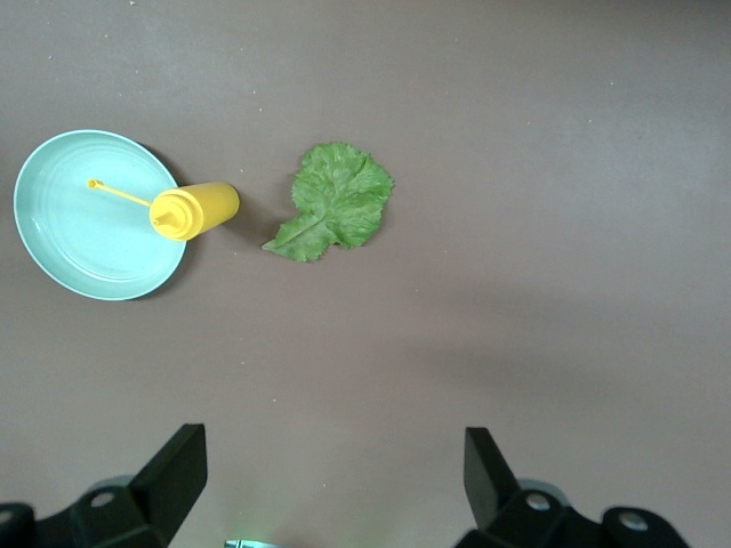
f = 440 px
Query: Using pixel coordinates with the origin at the top-left corner, does the yellow squeeze bottle seen at 198,209 have a smaller x value than the green lettuce leaf?
Result: Yes.
Query: Measuring each object's horizontal distance from the right edge of the image, which is farther, the yellow squeeze bottle seen at 198,209 or the green lettuce leaf?
Result: The yellow squeeze bottle.
Query: If the mint-green plate seen at 81,228 swapped spots with whatever lies at the centre of the frame, would the centre item head left or right?
Result: Left.
